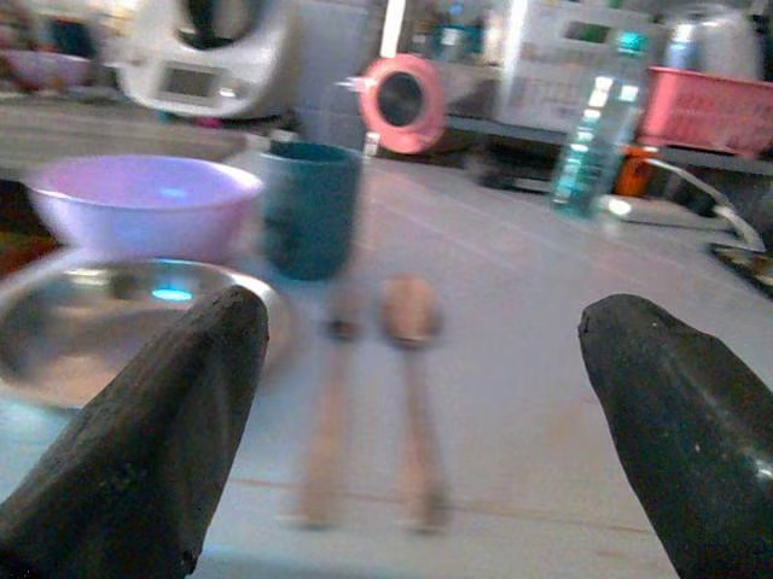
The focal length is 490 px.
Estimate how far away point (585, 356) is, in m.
0.101
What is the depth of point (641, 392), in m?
0.077
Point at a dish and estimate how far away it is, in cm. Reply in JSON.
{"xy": [74, 325], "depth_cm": 26.1}
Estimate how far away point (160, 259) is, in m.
0.300
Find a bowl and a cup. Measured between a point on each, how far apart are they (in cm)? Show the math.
Bowl: at (39, 69), depth: about 93.3 cm
Cup: at (320, 241), depth: about 34.3 cm
Difference in the image plane: about 71.7 cm
Depth difference = 93.3 - 34.3 = 59.0 cm
Total distance = sqrt(difference in the image plane^2 + depth difference^2) = sqrt(71.7^2 + 59.0^2) = 92.9 cm
